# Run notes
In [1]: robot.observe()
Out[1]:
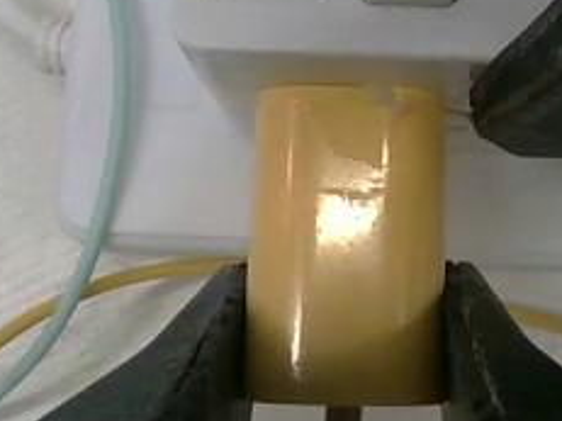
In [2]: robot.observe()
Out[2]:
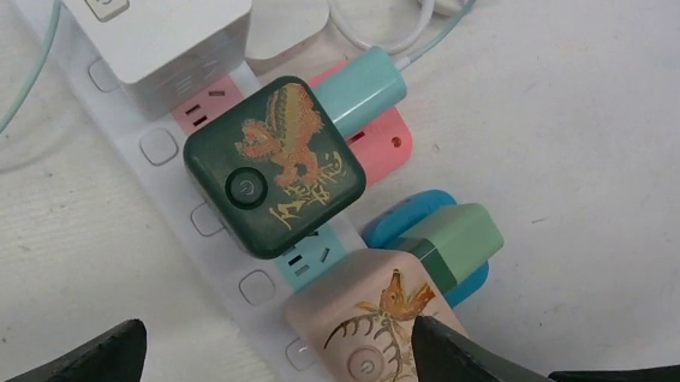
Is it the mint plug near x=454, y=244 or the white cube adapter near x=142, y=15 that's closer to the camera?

The white cube adapter.

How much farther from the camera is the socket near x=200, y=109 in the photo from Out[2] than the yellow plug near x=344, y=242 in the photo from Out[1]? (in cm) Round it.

12 cm.

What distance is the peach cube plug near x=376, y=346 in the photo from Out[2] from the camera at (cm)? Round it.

19 cm.

